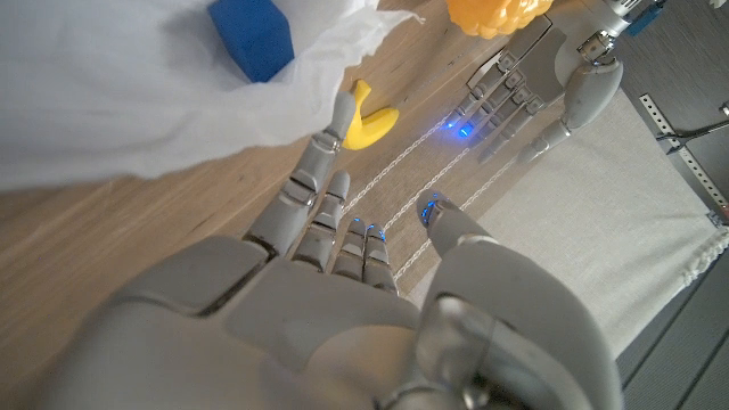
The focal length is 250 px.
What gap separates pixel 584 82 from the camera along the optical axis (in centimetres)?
27.3

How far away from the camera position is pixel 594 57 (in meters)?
0.261

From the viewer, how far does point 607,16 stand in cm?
24.6

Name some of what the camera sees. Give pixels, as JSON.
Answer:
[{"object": "tissue paper", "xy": [136, 103]}, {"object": "toy banana", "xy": [370, 120]}, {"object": "blue block", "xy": [252, 41]}, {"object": "yellow pineapple toy", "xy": [494, 14]}]

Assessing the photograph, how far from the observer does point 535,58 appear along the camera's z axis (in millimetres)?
292
